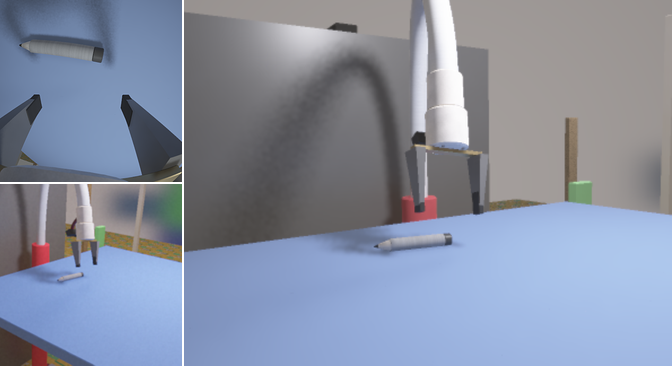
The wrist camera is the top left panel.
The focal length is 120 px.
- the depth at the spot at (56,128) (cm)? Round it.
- The camera is 27 cm from the spot at (56,128).
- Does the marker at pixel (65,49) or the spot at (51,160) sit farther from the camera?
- The spot at (51,160) is deeper.
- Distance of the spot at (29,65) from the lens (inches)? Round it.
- Depth: 7 in.
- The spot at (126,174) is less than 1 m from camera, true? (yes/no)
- yes
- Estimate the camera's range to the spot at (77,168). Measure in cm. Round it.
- Looks like 50 cm.
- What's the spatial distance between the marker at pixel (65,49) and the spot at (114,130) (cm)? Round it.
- About 20 cm apart.
